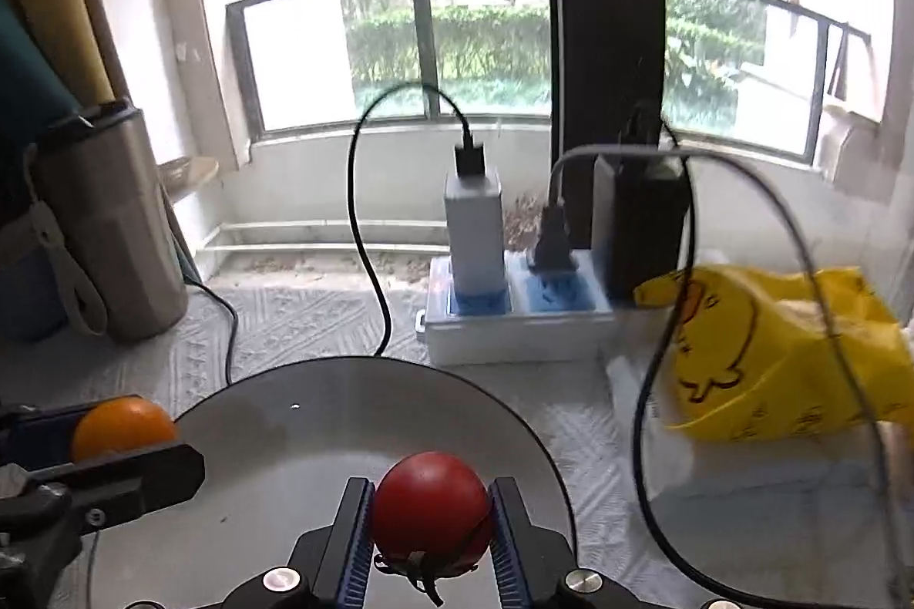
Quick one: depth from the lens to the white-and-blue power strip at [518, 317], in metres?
~0.227 metres
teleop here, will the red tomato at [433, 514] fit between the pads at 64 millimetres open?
yes
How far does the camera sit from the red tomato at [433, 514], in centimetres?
~10.4 centimetres
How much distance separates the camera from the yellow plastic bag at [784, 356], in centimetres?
~13.1 centimetres
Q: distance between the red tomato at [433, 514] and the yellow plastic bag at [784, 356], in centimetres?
~13.0 centimetres
